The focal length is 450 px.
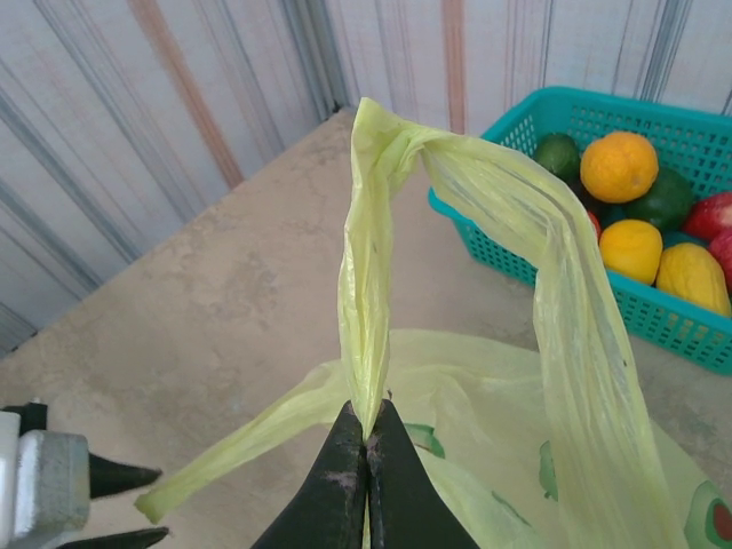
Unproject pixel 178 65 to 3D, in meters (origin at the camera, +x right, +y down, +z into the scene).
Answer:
(-0.284, -0.318, 0.690)

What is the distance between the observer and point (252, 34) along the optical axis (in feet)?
2.456

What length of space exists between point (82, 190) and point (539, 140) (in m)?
0.657

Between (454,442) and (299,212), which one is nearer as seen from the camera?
(454,442)

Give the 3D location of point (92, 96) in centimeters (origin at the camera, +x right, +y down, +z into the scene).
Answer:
(-38.0, -24.5, 62.5)

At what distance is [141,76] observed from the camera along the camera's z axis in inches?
25.94

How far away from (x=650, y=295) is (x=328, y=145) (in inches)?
22.59

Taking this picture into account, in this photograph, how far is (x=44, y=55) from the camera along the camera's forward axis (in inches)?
22.46

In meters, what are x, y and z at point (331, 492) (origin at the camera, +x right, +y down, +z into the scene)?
(-0.004, 0.029, 0.060)

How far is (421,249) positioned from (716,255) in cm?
30.6

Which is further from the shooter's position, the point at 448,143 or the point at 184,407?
the point at 184,407

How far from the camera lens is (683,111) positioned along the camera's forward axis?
482 millimetres

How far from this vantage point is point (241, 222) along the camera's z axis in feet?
2.291

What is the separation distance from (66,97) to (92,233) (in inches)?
8.01

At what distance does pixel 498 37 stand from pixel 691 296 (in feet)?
1.305

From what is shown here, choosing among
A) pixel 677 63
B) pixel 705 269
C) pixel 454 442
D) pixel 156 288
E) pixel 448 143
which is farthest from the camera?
pixel 156 288

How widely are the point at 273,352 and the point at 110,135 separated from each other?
1.395ft

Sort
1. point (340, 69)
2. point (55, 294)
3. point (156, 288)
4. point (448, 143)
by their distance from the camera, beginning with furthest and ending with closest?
point (340, 69) > point (55, 294) > point (156, 288) > point (448, 143)

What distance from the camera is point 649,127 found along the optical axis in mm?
510

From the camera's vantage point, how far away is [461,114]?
0.716m

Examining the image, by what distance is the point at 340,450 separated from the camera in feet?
0.228

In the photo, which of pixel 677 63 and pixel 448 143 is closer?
pixel 448 143

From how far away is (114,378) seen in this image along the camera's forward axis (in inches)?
21.61
